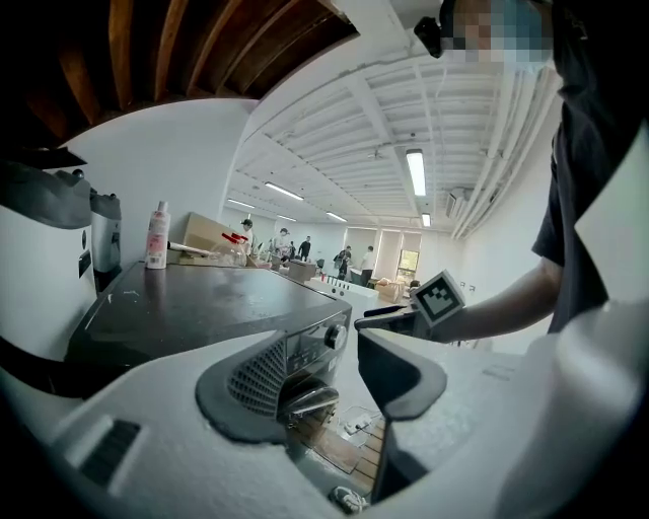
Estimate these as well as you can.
How much distance separates the camera from pixel <414, 260>?
(a) 7.67 m
(b) 4.23 m
(c) 13.88 m
(d) 2.34 m
(b) 4.23 m
How much distance lies between pixel <414, 260> and pixel <270, 169>, point to point?
(a) 4.61 m
(b) 9.50 m
(a) 4.61 m
For this image, determine the depth of pixel <453, 210>.
(a) 1.51 m
(b) 2.76 m
(c) 0.45 m
(d) 0.83 m
(b) 2.76 m
Estimate depth: pixel <283, 204>.
(a) 4.91 m
(b) 1.12 m
(c) 2.35 m
(d) 10.27 m
(a) 4.91 m
Find the depth of pixel <442, 257>.
(a) 1.99 m
(b) 1.00 m
(c) 0.50 m
(d) 3.98 m
(d) 3.98 m
